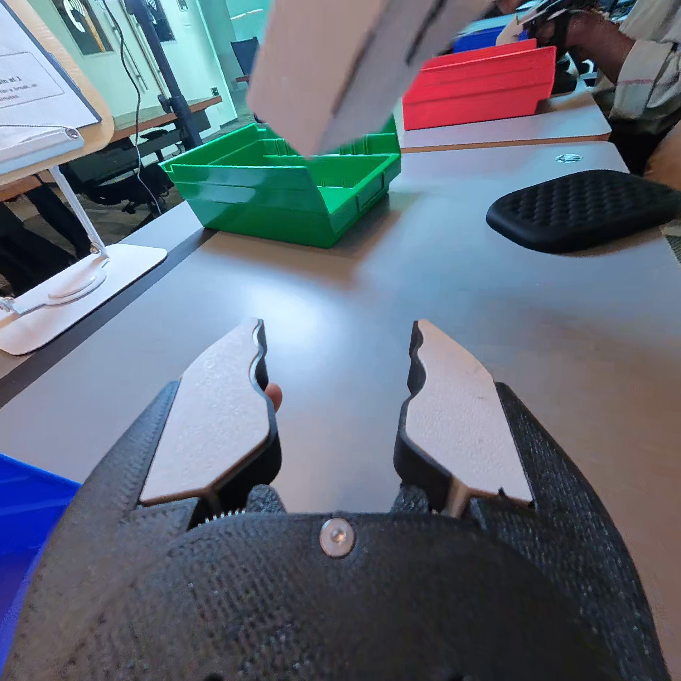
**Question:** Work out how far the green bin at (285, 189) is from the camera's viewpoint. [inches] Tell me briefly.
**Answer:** 13.1 inches, roughly.

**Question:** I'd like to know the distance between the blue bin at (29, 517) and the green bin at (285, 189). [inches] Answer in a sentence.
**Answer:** I get 13.4 inches.

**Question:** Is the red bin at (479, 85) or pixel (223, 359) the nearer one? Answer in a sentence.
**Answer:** That would be pixel (223, 359).

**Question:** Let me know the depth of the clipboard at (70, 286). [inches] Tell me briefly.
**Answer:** Looks like 15.8 inches.

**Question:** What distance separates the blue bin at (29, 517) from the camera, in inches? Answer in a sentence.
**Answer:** It's 6.1 inches away.

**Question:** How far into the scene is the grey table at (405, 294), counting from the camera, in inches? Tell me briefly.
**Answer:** 11.6 inches, roughly.

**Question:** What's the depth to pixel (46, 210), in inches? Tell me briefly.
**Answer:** Estimated at 57.3 inches.

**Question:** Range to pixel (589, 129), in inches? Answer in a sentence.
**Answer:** The depth is 19.9 inches.

